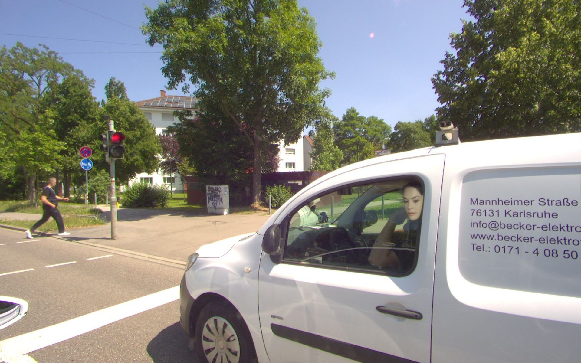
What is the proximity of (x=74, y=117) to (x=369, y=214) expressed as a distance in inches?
1558

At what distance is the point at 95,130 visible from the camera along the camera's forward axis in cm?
3170

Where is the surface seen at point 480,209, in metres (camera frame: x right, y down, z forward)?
(0.94, 0.11, 1.48)

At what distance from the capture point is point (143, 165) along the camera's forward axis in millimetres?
28922

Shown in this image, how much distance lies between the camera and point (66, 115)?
33.2 metres

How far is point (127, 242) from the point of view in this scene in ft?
26.7

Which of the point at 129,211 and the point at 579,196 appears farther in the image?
the point at 129,211

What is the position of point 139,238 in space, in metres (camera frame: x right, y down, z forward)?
(-4.38, 1.44, 8.60)

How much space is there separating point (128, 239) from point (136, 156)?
22.8 meters

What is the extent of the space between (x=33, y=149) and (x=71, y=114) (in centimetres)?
1808

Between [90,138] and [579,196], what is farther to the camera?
[90,138]

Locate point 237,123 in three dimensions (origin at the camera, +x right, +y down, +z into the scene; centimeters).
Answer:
(-280, -321, 1555)

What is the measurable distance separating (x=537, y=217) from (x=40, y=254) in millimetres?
8989

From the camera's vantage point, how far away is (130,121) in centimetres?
3124

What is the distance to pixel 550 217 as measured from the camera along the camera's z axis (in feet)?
4.41

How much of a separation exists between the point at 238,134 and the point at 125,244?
1066 centimetres

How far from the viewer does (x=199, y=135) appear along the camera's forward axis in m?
15.7

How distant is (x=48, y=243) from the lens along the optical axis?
27.1ft

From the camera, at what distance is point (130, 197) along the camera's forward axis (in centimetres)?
1955

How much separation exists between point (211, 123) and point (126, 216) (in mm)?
6825

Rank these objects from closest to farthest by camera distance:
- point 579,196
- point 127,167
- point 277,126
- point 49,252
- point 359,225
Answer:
point 579,196 → point 359,225 → point 49,252 → point 277,126 → point 127,167

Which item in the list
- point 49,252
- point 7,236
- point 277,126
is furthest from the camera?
point 277,126

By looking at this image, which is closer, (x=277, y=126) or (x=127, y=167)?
(x=277, y=126)
